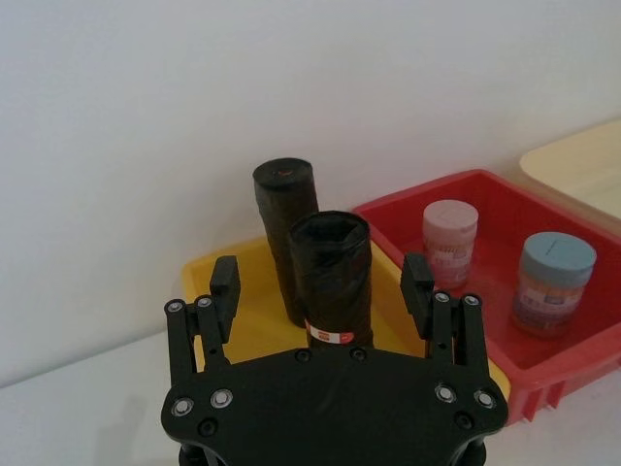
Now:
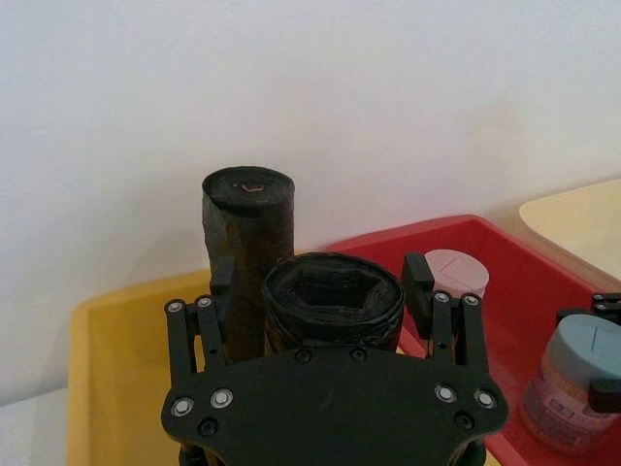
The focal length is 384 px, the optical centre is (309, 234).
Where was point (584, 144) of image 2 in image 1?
[585, 87]
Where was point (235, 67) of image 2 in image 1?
[265, 90]
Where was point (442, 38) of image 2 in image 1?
[419, 34]
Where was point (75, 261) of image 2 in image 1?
[179, 237]
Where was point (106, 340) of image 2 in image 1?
[205, 288]
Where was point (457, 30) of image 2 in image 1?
[430, 25]
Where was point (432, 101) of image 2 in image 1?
[420, 83]
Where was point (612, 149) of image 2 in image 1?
[620, 86]
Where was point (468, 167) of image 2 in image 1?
[464, 129]
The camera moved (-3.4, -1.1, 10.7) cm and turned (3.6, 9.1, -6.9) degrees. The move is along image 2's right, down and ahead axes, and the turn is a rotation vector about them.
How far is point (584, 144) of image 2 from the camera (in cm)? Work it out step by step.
Match in image 1: (585, 87)
Lens distortion: small
Without the rotation = (585, 87) rotated by (-3.6, -9.1, 6.9) degrees = (510, 153)
Disparity in x = 510 − 584 = -74 px
Pixels from centre = 510 − 309 = 201 px
Depth = (focal length × move right − pixels from centre × move ahead) ÷ disparity = (384 × (-3.4) − 201 × 10.7) ÷ (-74) = (-1305.6 − 2150.7) ÷ (-74) = -3456.3 ÷ (-74) = 46.7 cm
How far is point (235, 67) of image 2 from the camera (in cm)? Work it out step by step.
Match in image 1: (265, 90)
Lens distortion: small
Without the rotation = (265, 90) rotated by (-3.6, -9.1, 6.9) degrees = (220, 105)
Disparity in y = 105 − 67 = 38 px
Pixels from centre = 105 − 234 = -129 px
Depth = (focal length × move down − pixels from centre × move ahead) ÷ disparity = (384 × (-1.1) − (-129) × 10.7) ÷ 38 = (-422.4 − (-1380.3)) ÷ 38 = 957.9 ÷ 38 = 25.2 cm
